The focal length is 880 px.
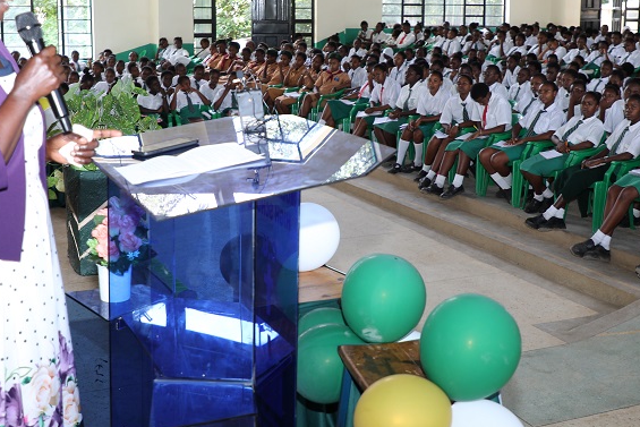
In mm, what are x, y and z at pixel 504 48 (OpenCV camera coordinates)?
(2976, -2665, 14060)

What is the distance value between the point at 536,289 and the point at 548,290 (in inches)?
3.1

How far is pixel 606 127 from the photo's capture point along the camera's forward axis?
6.46 m

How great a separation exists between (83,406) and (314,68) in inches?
345

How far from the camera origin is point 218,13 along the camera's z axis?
1729 cm

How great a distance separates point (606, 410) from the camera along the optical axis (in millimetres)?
3288

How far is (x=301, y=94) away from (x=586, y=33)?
608 centimetres

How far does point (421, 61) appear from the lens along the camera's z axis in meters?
9.17

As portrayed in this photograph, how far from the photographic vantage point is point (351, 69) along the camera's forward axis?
36.0ft

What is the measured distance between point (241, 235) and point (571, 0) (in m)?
19.1

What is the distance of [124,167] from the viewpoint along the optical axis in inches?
70.0

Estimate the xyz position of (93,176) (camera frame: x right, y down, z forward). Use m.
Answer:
(-1.18, -0.20, 4.61)

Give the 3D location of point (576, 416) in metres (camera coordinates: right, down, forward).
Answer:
(0.93, 0.73, 3.23)

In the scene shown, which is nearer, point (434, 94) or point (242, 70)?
point (434, 94)

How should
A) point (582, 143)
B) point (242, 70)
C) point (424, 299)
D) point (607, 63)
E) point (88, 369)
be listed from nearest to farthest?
point (424, 299) → point (88, 369) → point (582, 143) → point (607, 63) → point (242, 70)

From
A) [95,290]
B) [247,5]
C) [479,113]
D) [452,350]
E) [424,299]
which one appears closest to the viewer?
[452,350]

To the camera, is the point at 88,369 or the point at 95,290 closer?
the point at 88,369

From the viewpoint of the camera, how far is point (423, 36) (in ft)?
51.8

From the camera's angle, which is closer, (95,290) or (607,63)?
(95,290)

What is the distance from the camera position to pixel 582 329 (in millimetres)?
4282

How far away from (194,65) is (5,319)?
12.8m

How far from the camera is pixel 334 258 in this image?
5557 mm

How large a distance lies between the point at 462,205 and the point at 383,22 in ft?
40.6
